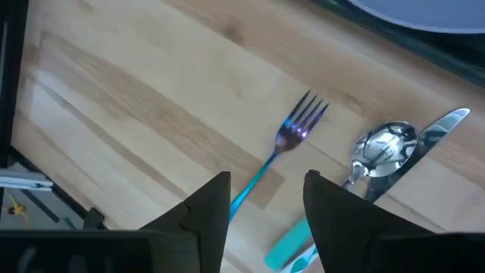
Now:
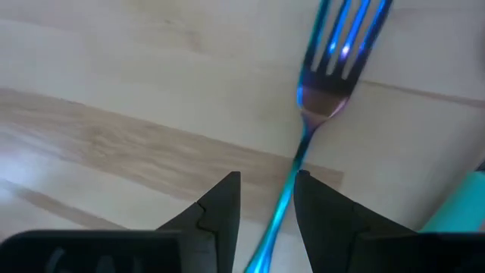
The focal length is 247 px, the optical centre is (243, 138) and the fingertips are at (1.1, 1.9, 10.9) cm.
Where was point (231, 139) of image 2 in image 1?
[237, 143]
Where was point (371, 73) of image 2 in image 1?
[310, 139]
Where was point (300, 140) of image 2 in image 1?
[270, 155]
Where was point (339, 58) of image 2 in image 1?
[299, 127]
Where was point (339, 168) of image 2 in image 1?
[283, 175]
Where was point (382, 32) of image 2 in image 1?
[318, 122]
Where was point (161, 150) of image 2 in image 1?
[199, 136]
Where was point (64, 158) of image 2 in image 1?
[138, 119]
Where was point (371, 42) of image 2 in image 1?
[313, 125]
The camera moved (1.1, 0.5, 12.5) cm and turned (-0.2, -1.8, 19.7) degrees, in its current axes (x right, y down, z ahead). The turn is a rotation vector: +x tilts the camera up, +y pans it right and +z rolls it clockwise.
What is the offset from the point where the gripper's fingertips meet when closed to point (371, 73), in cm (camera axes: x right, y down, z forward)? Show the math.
In image 1: (310, 139)
Lens distortion: small
With the camera's turn undone = (310, 139) rotated by (0.2, 1.8, -19.7) degrees = (314, 114)
Shift in x = 314 - 371 = -57 px
Pixels from centre = 314 - 243 = 71 px
Depth = (focal length * move right - pixels from centre * move ahead) / shift = (247 * 1.1 - 71 * 12.5) / (-57) = (271.7 - 887.5) / (-57) = -615.8 / (-57) = 10.8 cm
Right of the camera = (x - centre x) * depth / focal length = (371 - 243) * 10.8 / 247 = 5.6 cm
Down from the camera = (y - centre y) * depth / focal length = (73 - 138) * 10.8 / 247 = -2.8 cm
Offset = (right, down, depth) - fingertips = (5.6, -2.8, 10.8) - (1.1, 1.9, 10.9) = (4.5, -4.7, -0.1) cm
Would the fingertips close on that exact spot? no
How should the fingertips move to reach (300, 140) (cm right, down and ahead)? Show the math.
In image 1: (270, 155)
Lens distortion: small
With the camera's turn undone = (270, 155) rotated by (0.2, 1.8, -19.7) degrees = (282, 143)
Shift in x = 282 - 300 = -18 px
Pixels from centre = 282 - 243 = 39 px
Depth = (focal length * move right - pixels from centre * move ahead) / shift = (247 * 1.1 - 39 * 12.5) / (-18) = (271.7 - 487.5) / (-18) = -215.8 / (-18) = 12.0 cm
Right of the camera = (x - centre x) * depth / focal length = (300 - 243) * 12.0 / 247 = 2.8 cm
Down from the camera = (y - centre y) * depth / focal length = (140 - 138) * 12.0 / 247 = 0.1 cm
Offset = (right, down, depth) - fingertips = (2.8, 0.1, 12.0) - (1.1, 1.9, 10.9) = (1.7, -1.8, 1.1) cm
Would the fingertips close on that exact spot? no
